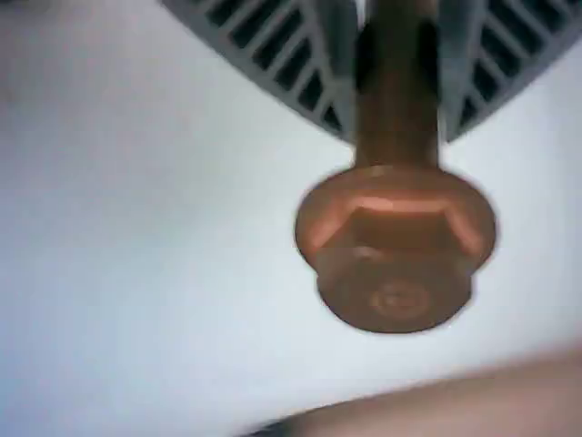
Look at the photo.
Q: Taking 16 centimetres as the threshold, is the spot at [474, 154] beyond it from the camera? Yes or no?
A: Yes
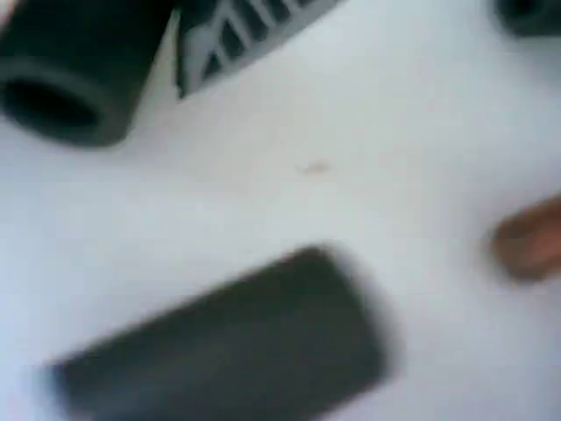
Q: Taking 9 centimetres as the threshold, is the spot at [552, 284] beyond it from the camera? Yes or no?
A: Yes
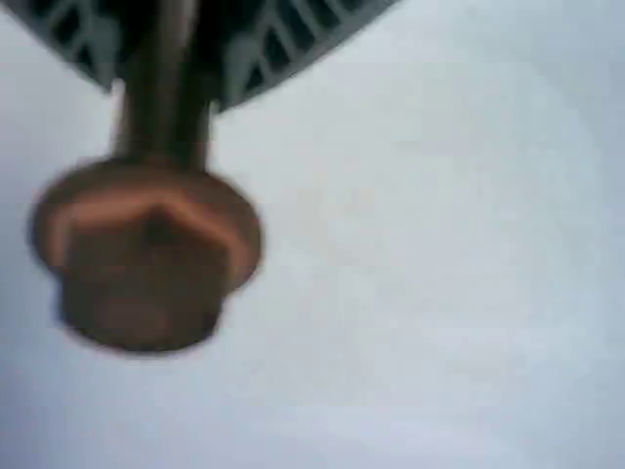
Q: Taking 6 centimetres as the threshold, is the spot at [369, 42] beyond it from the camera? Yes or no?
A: Yes
